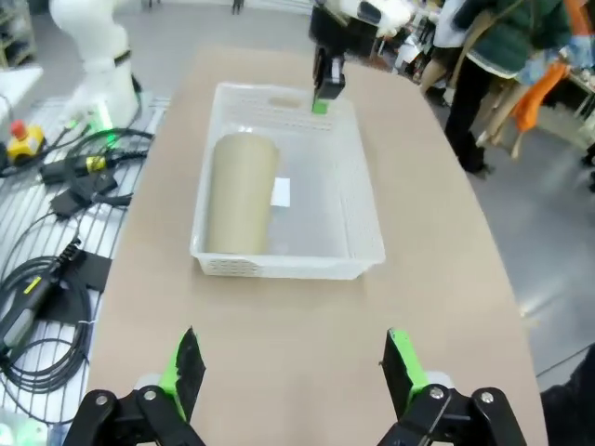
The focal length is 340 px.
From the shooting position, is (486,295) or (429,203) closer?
(486,295)

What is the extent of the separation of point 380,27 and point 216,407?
45.3 centimetres

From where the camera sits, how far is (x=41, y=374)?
0.381 meters

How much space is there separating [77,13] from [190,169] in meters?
0.376

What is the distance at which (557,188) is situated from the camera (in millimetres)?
2346

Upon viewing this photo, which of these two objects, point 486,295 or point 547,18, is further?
point 547,18

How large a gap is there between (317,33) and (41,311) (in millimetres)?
587

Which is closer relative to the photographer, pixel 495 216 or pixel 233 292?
pixel 233 292

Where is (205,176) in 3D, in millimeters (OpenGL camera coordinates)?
(-111, 71, -390)

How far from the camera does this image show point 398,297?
42.7 cm

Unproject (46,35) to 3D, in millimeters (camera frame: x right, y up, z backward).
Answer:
(-2683, 2126, -2378)

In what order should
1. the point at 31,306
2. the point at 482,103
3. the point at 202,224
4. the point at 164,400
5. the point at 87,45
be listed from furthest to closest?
the point at 482,103 → the point at 87,45 → the point at 31,306 → the point at 202,224 → the point at 164,400

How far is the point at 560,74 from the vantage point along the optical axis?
168.6 centimetres

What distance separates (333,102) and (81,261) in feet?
1.619

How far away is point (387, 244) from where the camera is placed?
0.474 meters

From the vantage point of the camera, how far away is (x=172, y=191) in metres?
0.456

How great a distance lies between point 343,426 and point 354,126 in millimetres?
397

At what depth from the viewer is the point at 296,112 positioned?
51.3 centimetres

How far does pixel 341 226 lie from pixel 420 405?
397mm

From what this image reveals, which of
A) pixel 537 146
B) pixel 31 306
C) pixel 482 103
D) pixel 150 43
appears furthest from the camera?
pixel 537 146

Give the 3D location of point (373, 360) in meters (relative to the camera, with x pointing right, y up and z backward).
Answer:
(0.086, -0.144, -0.370)

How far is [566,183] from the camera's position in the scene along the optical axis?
2.456 metres

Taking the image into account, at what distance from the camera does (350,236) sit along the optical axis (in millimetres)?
465
